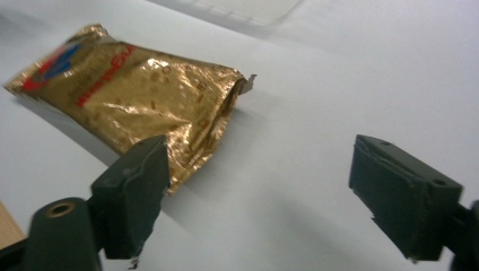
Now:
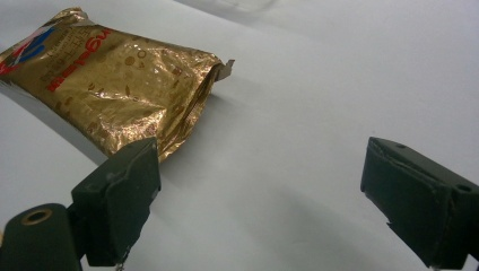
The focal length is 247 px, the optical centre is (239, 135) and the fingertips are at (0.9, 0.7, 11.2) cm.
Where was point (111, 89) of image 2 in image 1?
[137, 104]
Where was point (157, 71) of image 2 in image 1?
[182, 87]
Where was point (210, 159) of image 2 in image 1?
[234, 172]
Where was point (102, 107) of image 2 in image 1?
[130, 122]
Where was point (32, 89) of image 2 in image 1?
[60, 105]
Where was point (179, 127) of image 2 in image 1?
[204, 140]
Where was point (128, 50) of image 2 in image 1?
[152, 66]
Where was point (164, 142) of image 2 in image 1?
[191, 156]
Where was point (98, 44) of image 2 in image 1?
[123, 61]
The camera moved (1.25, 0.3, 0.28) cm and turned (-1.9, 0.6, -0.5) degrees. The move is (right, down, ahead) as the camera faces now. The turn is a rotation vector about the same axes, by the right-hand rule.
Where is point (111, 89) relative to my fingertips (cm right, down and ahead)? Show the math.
Same point in image 1: (137, 104)
Lens distortion: small
Without the rotation = (137, 104) rotated by (1.9, -0.6, 0.5) degrees = (134, 95)
Shift in x = 134 - 111 = 23 px
Pixels from centre = 134 - 239 = -105 px
Depth = (focal length * move right - pixels from centre * move ahead) / shift = (247 * 1.25 - (-105) * 0.28) / 23 = (308.75 - (-29.4)) / 23 = 338.15 / 23 = 14.7 cm
Right of the camera = (x - centre x) * depth / focal length = (111 - 239) * 14.7 / 247 = -7.6 cm
Down from the camera = (y - centre y) * depth / focal length = (89 - 135) * 14.7 / 247 = -2.7 cm
From the fingertips = (right, down, depth) - fingertips = (-7.6, -2.7, 14.7) - (0.9, 0.7, 11.2) = (-8.5, -3.4, 3.5) cm
Between the fingers? no
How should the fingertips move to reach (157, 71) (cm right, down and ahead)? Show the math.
Same point in image 1: (182, 87)
Lens distortion: small
Without the rotation = (182, 87) rotated by (1.9, -0.6, 0.5) degrees = (179, 78)
Shift in x = 179 - 157 = 22 px
Pixels from centre = 179 - 239 = -60 px
Depth = (focal length * move right - pixels from centre * move ahead) / shift = (247 * 1.25 - (-60) * 0.28) / 22 = (308.75 - (-16.8)) / 22 = 325.55 / 22 = 14.8 cm
Right of the camera = (x - centre x) * depth / focal length = (157 - 239) * 14.8 / 247 = -4.9 cm
Down from the camera = (y - centre y) * depth / focal length = (71 - 135) * 14.8 / 247 = -3.8 cm
From the fingertips = (right, down, depth) - fingertips = (-4.9, -3.8, 14.8) - (0.9, 0.7, 11.2) = (-5.8, -4.5, 3.6) cm
Between the fingers? no
